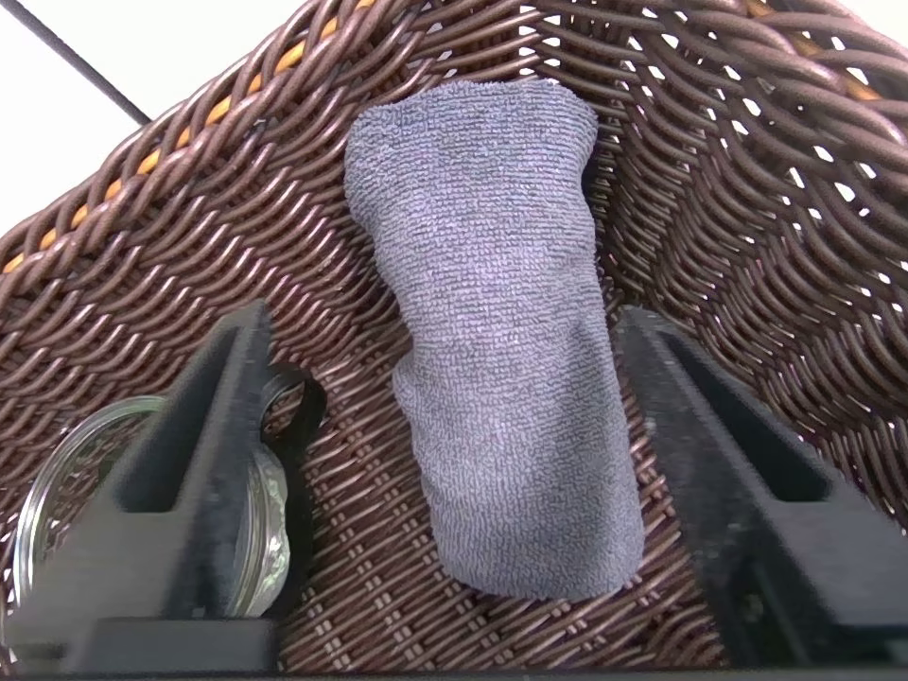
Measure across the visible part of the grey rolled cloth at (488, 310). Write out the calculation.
Physical size ≈ 12.4 cm
Edges: (462, 81), (522, 597)
Size in pixels = √((522 - 462)² + (597 - 81)²) = 519 px
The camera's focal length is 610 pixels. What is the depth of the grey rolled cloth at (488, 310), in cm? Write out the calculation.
Distance = focal length · physical size / size in pixels = 610 · 12.4 / 519 = 14.6 cm
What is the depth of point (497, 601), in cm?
18.2
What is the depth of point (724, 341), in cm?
16.4
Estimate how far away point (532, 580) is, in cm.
14.3
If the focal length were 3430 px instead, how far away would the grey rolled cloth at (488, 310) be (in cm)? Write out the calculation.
Distance = focal length · physical size / size in pixels = 3430 · 12.4 / 519 = 81.9 cm
